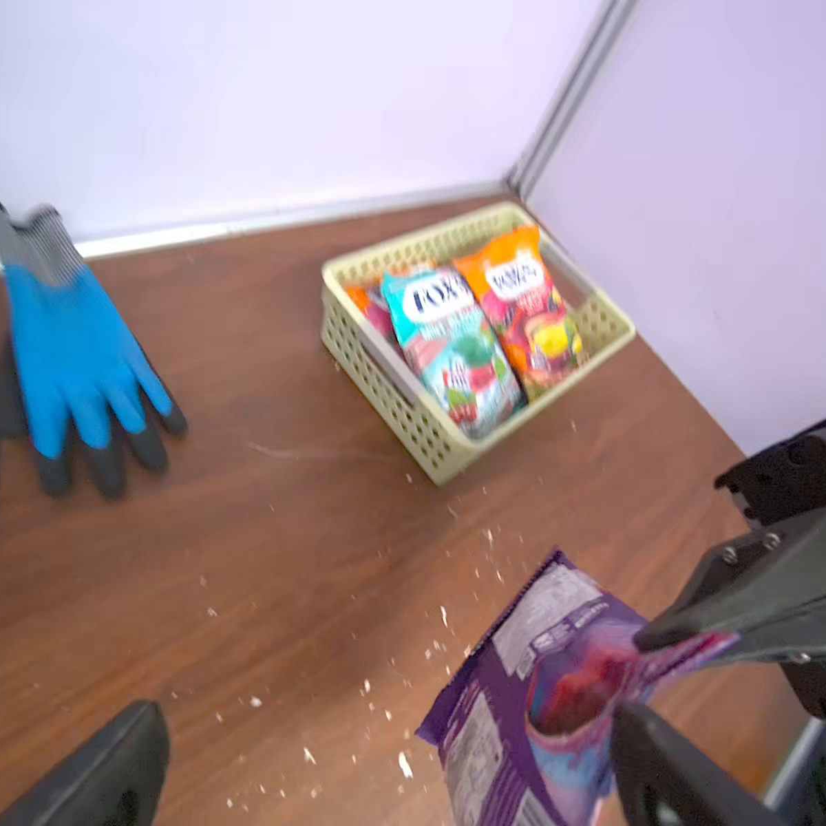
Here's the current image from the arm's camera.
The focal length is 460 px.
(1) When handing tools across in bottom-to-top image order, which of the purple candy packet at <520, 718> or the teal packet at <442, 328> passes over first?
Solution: the purple candy packet
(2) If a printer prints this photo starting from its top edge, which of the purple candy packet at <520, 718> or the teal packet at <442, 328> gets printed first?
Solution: the teal packet
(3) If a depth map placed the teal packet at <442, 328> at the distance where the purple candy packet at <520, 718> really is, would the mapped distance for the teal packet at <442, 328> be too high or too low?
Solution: too low
